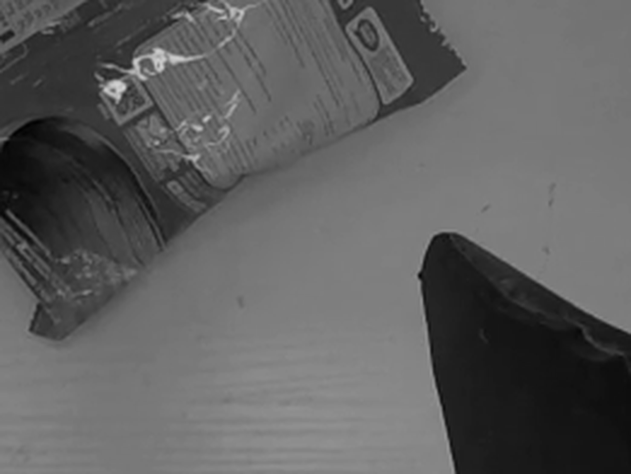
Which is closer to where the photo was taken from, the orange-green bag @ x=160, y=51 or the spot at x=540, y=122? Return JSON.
{"estimate": "orange-green bag @ x=160, y=51"}

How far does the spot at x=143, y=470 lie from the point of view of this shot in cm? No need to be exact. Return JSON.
{"estimate_cm": 31}

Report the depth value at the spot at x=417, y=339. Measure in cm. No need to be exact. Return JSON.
{"estimate_cm": 33}

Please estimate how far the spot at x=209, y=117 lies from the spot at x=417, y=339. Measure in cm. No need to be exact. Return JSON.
{"estimate_cm": 11}

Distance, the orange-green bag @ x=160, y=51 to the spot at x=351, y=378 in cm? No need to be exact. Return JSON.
{"estimate_cm": 13}

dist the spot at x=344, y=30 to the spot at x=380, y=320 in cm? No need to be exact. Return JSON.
{"estimate_cm": 10}

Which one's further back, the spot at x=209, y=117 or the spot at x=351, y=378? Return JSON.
{"estimate": "spot at x=351, y=378"}

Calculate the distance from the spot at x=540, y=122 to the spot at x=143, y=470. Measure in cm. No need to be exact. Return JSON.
{"estimate_cm": 18}

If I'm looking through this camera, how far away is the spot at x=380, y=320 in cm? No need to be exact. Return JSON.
{"estimate_cm": 32}

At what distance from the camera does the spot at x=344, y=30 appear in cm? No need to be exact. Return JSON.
{"estimate_cm": 29}

